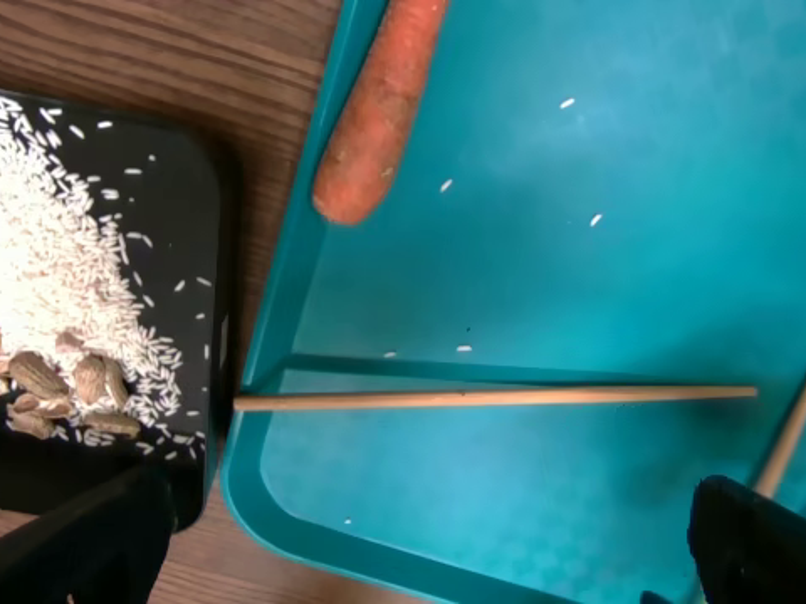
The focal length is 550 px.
Depth-wise, along the approach, the teal tray at (761,158) lies in front of the fingers by 15.2 centimetres.
Projected onto the approach axis, the distance from the fingertips to the orange carrot at (361,158) comes to 13.2 centimetres.
To center on the teal tray at (761,158), the arm must translate right.
